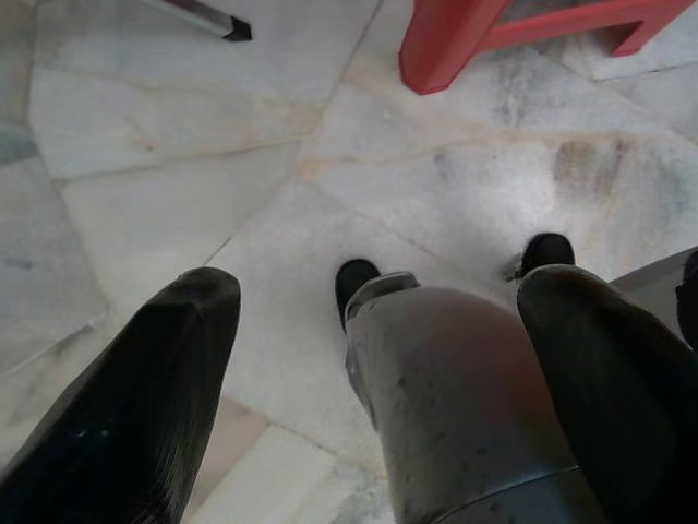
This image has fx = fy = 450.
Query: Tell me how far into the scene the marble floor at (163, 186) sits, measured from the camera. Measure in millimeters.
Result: Estimated at 596 mm.
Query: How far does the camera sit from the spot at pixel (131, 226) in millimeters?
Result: 598 mm or so.
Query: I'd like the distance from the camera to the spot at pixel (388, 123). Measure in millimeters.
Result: Its depth is about 599 mm.
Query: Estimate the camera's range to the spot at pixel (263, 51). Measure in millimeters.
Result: Approximately 588 mm.
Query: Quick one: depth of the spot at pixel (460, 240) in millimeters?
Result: Roughly 611 mm from the viewpoint.
